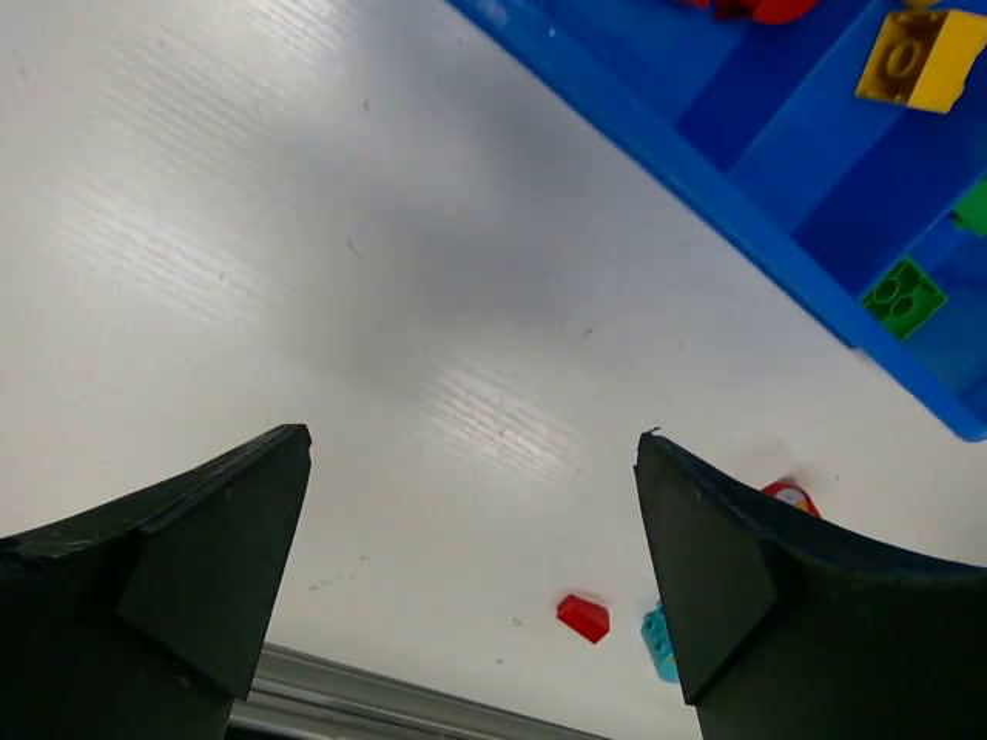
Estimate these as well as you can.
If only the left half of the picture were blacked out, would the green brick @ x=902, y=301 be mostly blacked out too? No.
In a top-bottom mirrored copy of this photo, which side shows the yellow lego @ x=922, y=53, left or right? Right.
